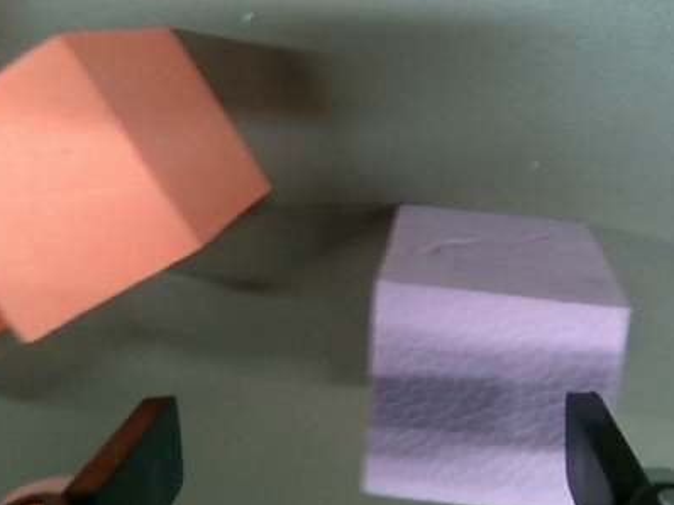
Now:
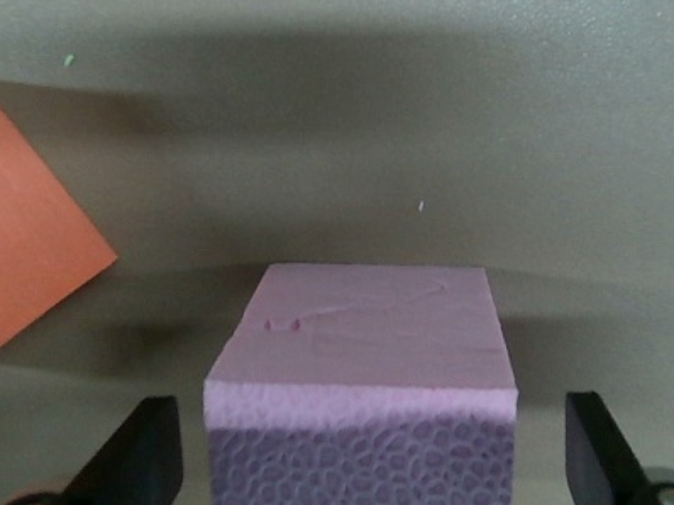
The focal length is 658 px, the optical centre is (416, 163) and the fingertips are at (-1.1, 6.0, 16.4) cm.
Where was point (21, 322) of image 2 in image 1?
[217, 227]
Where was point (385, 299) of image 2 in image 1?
[505, 238]
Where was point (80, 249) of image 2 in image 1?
[248, 177]
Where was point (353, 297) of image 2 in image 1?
[479, 234]
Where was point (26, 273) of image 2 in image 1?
[217, 189]
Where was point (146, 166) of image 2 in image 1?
[302, 113]
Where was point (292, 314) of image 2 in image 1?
[432, 241]
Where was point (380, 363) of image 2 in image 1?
[514, 281]
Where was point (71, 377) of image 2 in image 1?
[219, 288]
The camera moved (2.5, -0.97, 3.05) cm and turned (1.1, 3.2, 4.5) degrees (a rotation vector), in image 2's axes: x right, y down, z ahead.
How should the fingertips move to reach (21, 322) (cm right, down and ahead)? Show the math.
In image 1: (217, 227)
Lens distortion: small
Corrected for the turn = (217, 227) rotated by (-1.1, -3.2, -4.5) degrees = (182, 258)
Disparity in x = 182 − 21 = 161 px
Pixels from centre = 182 − 416 = -234 px
Depth = (focal length × move right − pixels from centre × move ahead) / disparity = (658 × 2.5 − (-234) × 3.05) / 161 = (1645 − (-713.7)) / 161 = 2358.7 / 161 = 14.7 cm
Right of the camera ≈ -9.0 cm
Down from the camera ≈ 3.6 cm
From the fingertips = (right, down, depth) − fingertips = (-9.0, 3.6, 14.7) − (-1.1, 6.0, 16.4) = (-7.9, -2.4, -1.7) cm
Between the fingers? no
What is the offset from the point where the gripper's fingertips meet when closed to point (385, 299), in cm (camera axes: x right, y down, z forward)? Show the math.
In image 1: (505, 238)
Lens distortion: small
Corrected for the turn = (505, 238) rotated by (-1.1, -3.2, -4.5) degrees = (474, 245)
Disparity in x = 474 − 385 = 89 px
Pixels from centre = 474 − 416 = 58 px
Depth = (focal length × move right − pixels from centre × move ahead) / disparity = (658 × 2.5 − 58 × 3.05) / 89 = (1645 − 176.9) / 89 = 1468.1 / 89 = 16.5 cm
Right of the camera = (x − centre x) × depth / focal length = (385 − 416) × 16.5 / 658 = -0.8 cm
Down from the camera = (y − centre y) × depth / focal length = (299 − 163) × 16.5 / 658 = 3.4 cm
From the fingertips = (right, down, depth) − fingertips = (-0.8, 3.4, 16.5) − (-1.1, 6.0, 16.4) = (0.3, -2.6, 0.1) cm
Between the fingers? no
